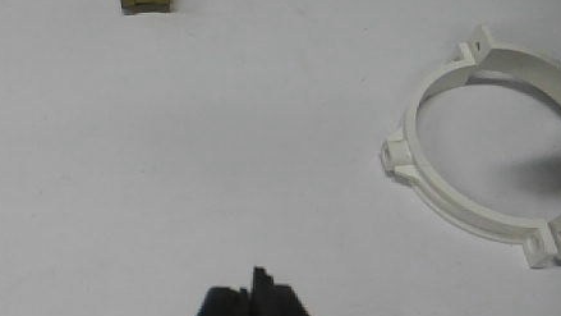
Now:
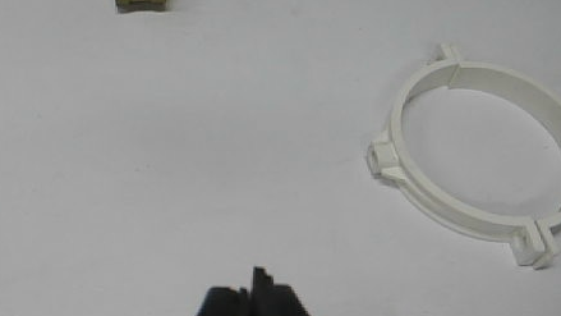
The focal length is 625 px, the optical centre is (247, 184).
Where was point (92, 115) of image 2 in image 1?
[99, 118]
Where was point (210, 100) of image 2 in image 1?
[217, 101]
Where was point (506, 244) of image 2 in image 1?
[519, 246]
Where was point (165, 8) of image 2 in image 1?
[170, 9]
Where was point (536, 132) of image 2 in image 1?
[547, 131]
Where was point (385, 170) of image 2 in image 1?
[398, 168]
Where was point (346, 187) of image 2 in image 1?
[357, 188]
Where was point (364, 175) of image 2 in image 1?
[376, 174]
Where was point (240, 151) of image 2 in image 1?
[249, 153]
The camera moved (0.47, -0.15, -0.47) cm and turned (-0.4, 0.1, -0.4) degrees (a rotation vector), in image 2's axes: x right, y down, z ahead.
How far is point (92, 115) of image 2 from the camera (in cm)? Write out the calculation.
Match in image 1: (99, 118)
Lens distortion: small
Corrected for the turn = (99, 118) rotated by (0.4, -0.1, 0.4) degrees = (98, 113)
Shift in x = 98 − 92 = 6 px, too small to triangulate
Depth ≈ 38.3 cm
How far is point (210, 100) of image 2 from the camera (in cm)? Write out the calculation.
Match in image 1: (217, 101)
Lens distortion: small
Corrected for the turn = (217, 101) rotated by (0.4, -0.1, 0.4) degrees = (216, 96)
Shift in x = 216 − 210 = 6 px, too small to triangulate
Depth ≈ 39.7 cm
